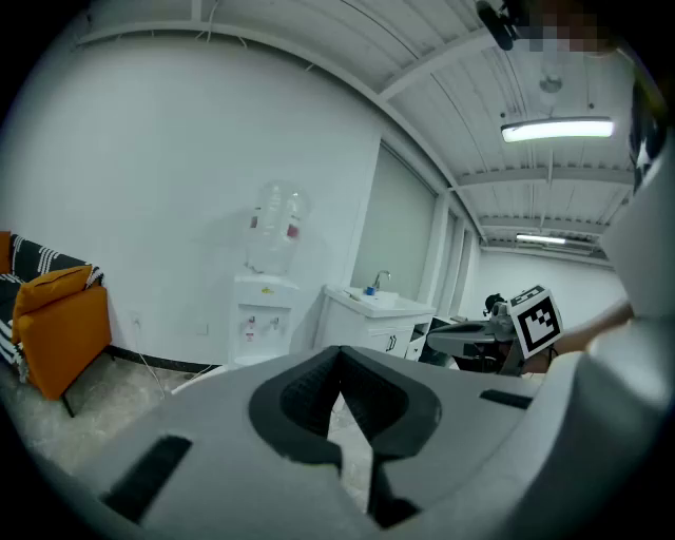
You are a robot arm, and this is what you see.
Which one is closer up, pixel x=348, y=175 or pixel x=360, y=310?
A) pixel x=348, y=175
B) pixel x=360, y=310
B

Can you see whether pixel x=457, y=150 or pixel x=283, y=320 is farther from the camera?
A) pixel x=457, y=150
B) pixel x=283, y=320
A

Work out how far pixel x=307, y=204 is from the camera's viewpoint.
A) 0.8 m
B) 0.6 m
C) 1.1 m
A

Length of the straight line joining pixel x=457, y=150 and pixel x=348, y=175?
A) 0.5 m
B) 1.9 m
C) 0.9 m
B

